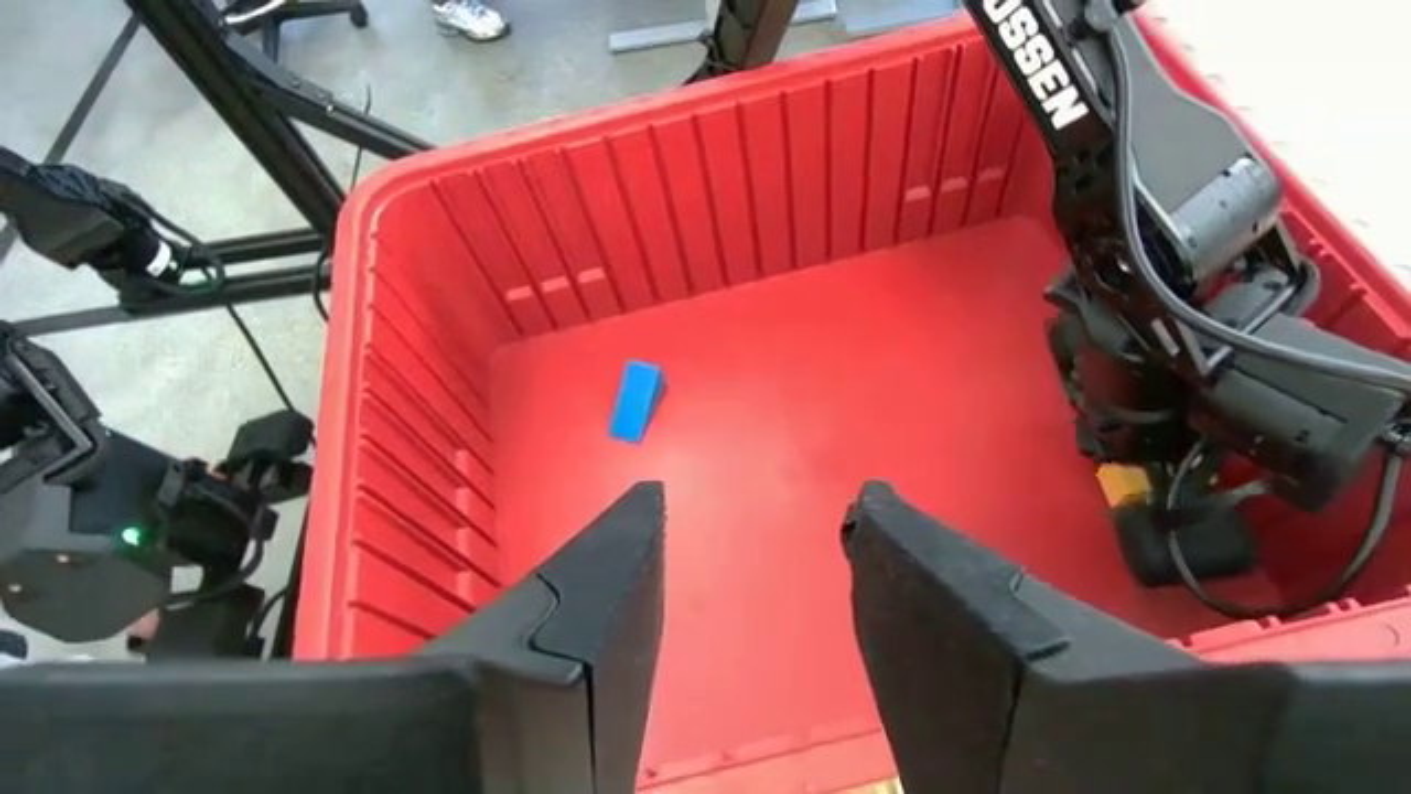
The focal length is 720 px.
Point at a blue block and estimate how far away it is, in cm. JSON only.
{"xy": [640, 393], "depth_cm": 56.8}
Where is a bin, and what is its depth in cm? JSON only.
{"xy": [766, 230], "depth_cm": 58.7}
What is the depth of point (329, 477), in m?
0.37
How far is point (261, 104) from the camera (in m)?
0.55
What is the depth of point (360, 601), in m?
0.35
